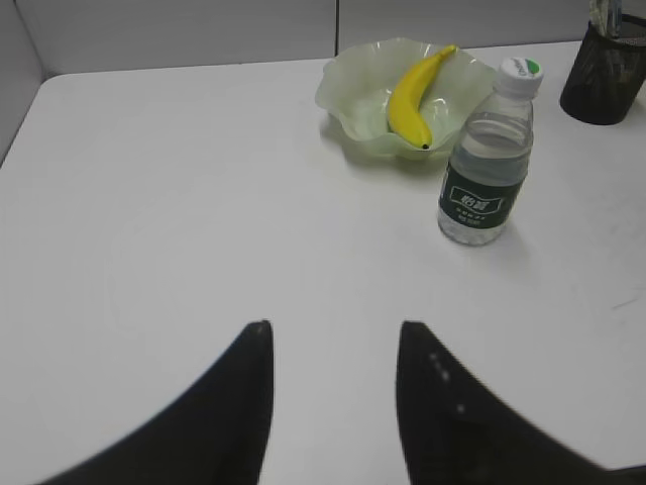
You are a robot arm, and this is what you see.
In real life, the bottle is about 17.0 centimetres long.
The camera is separated from the bottle by 40.2 centimetres.
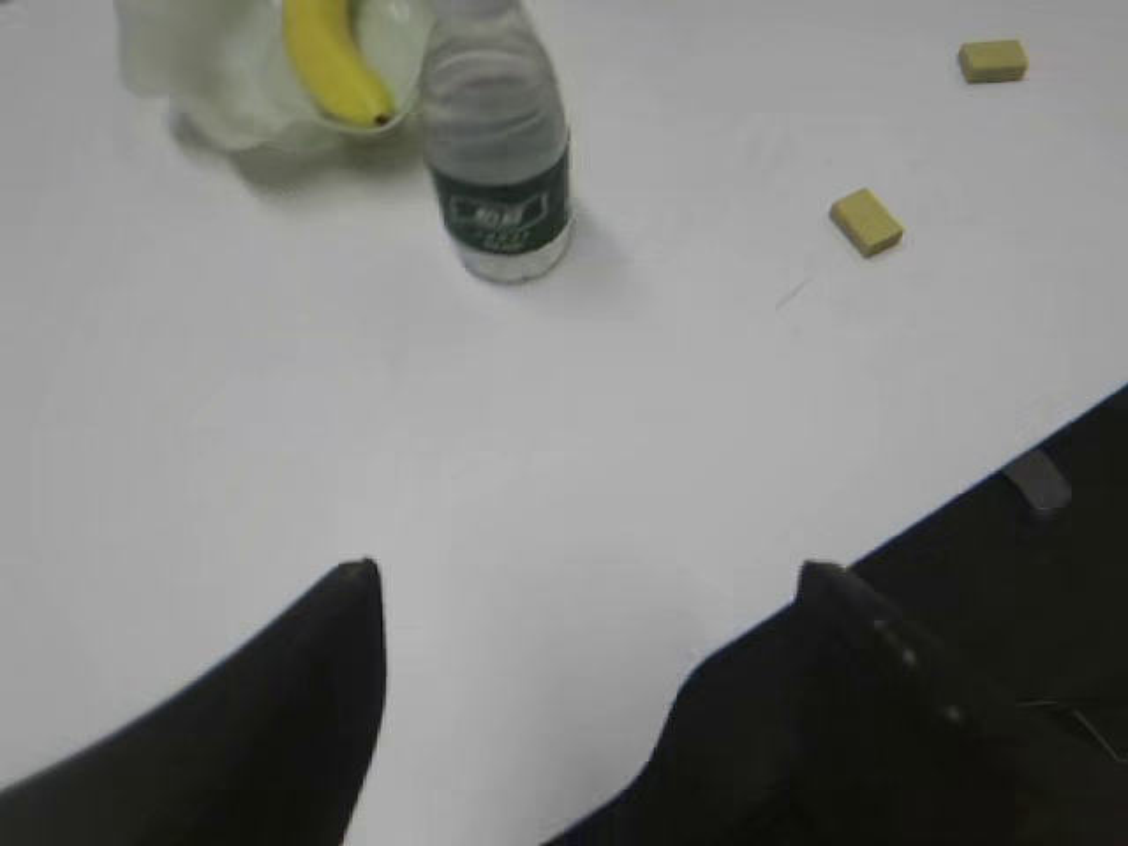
In real life, the yellow eraser @ x=859, y=212 is about 3.4 centimetres long.
The camera is separated from the bottle by 34.2 centimetres.
